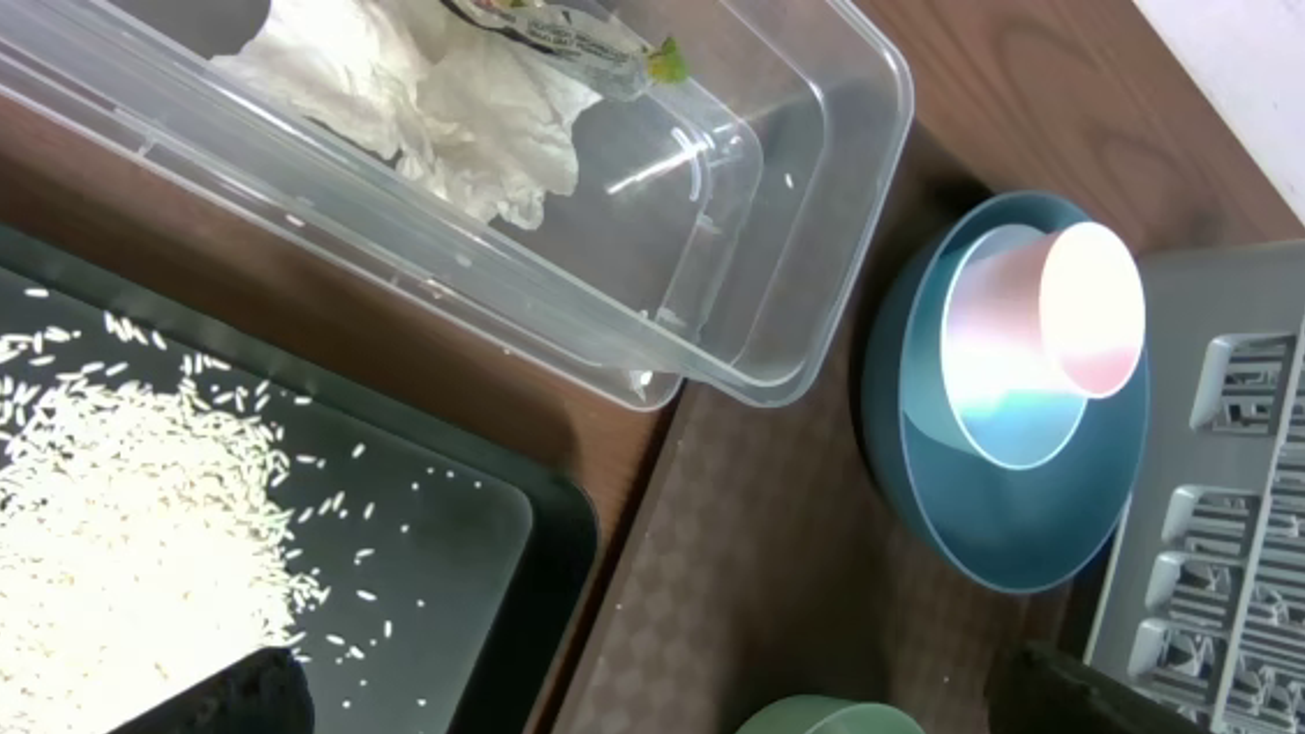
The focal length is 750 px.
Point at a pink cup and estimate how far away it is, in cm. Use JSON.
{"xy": [1047, 325], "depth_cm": 31.0}
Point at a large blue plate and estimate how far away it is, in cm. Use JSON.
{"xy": [1016, 524], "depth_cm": 41.2}
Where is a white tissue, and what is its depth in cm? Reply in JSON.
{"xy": [419, 84], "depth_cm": 23.7}
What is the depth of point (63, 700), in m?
0.228
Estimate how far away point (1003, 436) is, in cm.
35.5
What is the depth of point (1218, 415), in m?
0.433
